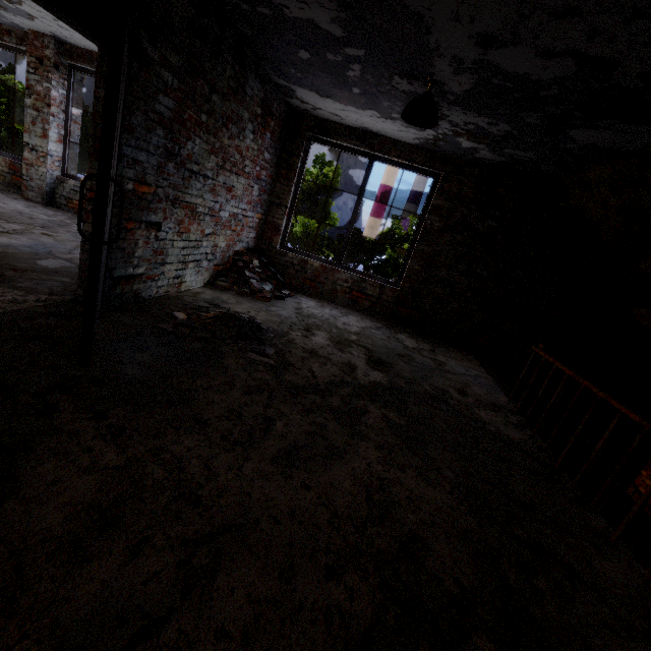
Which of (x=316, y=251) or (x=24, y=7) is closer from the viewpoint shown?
(x=24, y=7)

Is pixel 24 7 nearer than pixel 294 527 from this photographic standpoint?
No

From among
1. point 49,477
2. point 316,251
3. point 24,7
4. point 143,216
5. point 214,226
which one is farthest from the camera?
point 316,251

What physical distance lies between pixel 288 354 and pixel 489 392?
2857 millimetres

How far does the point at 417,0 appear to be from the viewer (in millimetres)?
2500

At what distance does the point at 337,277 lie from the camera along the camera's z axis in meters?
6.58

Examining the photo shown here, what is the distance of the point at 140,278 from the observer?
365cm

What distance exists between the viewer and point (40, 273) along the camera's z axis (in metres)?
3.61

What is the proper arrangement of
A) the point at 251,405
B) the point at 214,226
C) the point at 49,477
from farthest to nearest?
the point at 214,226 → the point at 251,405 → the point at 49,477

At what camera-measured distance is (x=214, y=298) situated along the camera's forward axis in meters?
4.64

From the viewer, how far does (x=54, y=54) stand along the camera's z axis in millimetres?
6324

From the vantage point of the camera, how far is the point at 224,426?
2.15m

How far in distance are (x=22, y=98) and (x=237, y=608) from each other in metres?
41.6

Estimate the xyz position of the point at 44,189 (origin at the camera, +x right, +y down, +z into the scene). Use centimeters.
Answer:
(-607, -293, 702)

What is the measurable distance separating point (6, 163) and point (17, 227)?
390 centimetres

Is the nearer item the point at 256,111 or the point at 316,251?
the point at 256,111

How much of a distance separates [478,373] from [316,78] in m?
4.87

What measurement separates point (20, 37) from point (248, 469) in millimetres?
9885

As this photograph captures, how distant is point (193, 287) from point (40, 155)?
5.46m

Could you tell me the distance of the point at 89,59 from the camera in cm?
641

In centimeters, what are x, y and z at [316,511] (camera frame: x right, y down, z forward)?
(-5, 100, 175)

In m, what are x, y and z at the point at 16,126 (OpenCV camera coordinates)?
(-22.81, -14.69, 24.05)

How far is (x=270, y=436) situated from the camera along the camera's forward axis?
2.20 meters
